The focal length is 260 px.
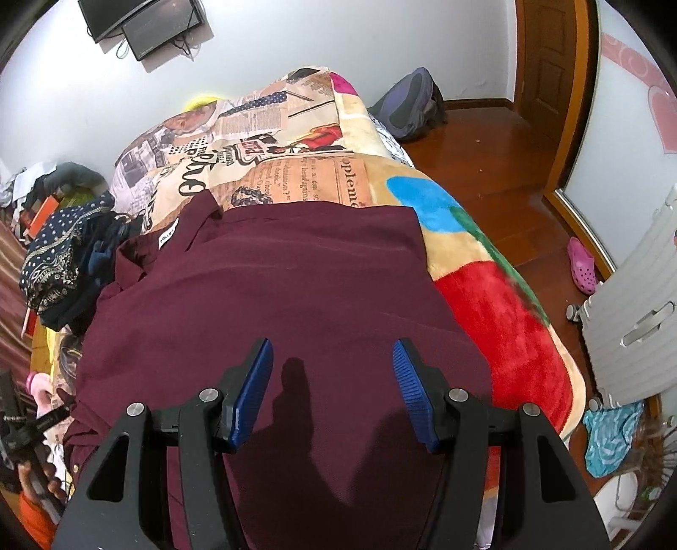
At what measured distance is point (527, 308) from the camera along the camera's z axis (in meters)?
0.161

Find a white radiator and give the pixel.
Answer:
[635,305]

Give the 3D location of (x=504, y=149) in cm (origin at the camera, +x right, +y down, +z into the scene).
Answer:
(95.2, -72.0, 105.4)

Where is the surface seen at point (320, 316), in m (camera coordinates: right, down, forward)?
(-0.006, 0.022, 0.161)

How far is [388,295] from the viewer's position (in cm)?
16.9

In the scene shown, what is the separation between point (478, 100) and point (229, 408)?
2.132 metres

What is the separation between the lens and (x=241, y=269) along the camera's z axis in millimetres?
190

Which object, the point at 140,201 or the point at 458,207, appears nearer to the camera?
the point at 458,207

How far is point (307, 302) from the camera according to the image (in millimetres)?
168

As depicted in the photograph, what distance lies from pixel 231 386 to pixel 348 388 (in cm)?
7.2

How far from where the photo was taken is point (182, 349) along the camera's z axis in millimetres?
156

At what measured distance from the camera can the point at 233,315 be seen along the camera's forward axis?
167 millimetres

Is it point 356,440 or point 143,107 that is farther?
point 143,107

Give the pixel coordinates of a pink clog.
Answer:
(582, 265)

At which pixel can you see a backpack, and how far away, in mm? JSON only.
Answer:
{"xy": [411, 106], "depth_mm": 1064}

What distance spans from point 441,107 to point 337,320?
159.7 cm

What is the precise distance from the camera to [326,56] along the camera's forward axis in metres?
1.019

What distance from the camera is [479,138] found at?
1135mm

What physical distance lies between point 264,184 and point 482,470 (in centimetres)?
31.0

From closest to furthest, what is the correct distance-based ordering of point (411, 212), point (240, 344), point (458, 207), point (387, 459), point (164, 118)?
point (387, 459)
point (240, 344)
point (411, 212)
point (458, 207)
point (164, 118)
